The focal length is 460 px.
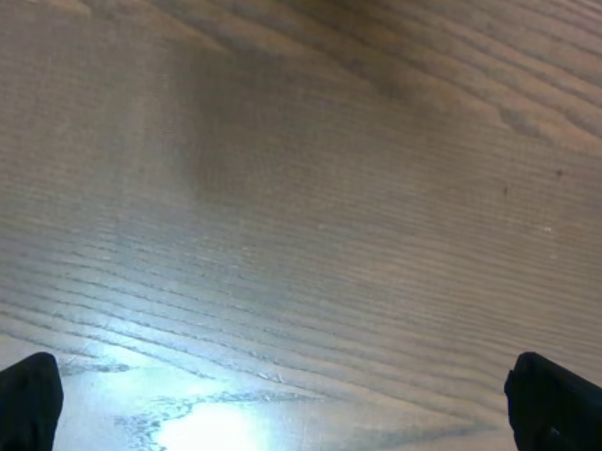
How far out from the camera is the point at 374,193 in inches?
10.77

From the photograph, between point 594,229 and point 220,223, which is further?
point 594,229

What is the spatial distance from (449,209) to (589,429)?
21.9cm

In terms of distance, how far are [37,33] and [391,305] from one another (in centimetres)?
24.9

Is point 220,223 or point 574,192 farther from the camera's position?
point 574,192

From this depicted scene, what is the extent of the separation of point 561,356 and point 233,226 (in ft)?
0.739

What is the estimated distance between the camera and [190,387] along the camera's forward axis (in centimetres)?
26.1

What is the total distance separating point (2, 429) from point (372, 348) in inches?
8.88

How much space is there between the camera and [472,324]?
28.9cm

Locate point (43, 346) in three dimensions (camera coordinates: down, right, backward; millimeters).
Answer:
(66, -141, -245)

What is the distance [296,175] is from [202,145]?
0.182 feet

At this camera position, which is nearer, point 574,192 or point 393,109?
point 393,109

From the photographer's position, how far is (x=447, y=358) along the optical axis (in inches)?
11.33

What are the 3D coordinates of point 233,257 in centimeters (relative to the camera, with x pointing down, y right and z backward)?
(1.8, -3.9, -26.1)

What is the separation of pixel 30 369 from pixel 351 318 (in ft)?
0.684

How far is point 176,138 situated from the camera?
252 millimetres

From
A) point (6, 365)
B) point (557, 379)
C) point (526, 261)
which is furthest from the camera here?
point (526, 261)

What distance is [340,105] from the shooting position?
267mm

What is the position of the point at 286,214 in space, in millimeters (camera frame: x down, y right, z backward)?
(-6, -9, -265)

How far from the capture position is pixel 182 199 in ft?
0.834

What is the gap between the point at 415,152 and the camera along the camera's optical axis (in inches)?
10.89

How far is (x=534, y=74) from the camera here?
0.944 feet

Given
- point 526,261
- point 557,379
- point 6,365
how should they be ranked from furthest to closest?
point 526,261
point 6,365
point 557,379
